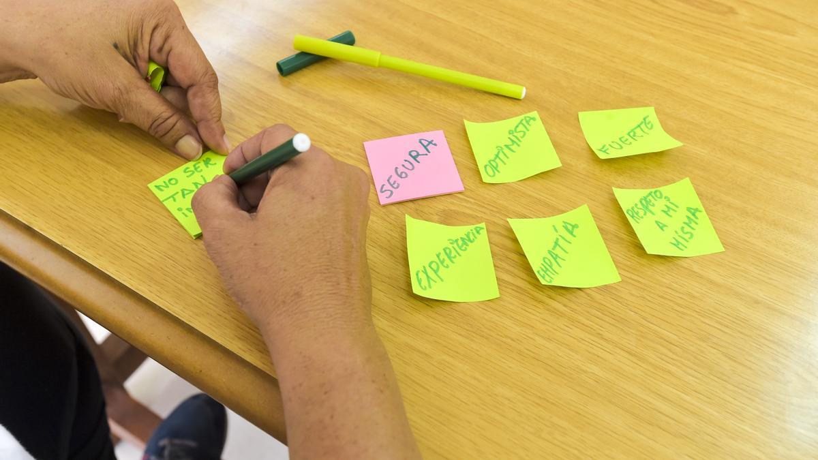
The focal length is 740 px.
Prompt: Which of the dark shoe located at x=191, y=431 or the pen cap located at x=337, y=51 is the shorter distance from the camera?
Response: I'd say the pen cap.

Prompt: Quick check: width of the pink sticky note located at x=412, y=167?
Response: Probably around 4.9cm.

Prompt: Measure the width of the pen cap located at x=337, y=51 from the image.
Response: Close to 0.9cm.

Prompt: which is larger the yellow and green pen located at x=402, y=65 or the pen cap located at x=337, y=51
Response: the yellow and green pen

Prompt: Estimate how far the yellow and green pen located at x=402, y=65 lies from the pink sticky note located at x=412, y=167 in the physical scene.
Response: My estimate is 7.6cm.

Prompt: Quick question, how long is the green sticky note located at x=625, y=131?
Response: That's around 5.8cm.

